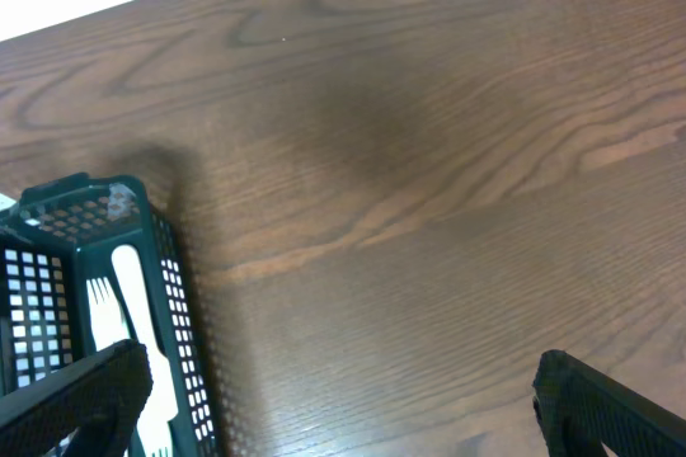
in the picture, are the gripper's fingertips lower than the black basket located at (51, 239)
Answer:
yes
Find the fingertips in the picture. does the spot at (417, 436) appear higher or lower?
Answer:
lower
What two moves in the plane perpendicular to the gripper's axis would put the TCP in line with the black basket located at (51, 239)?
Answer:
left: 25.1 cm and down: 8.6 cm
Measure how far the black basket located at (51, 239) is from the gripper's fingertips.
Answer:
36.1 cm
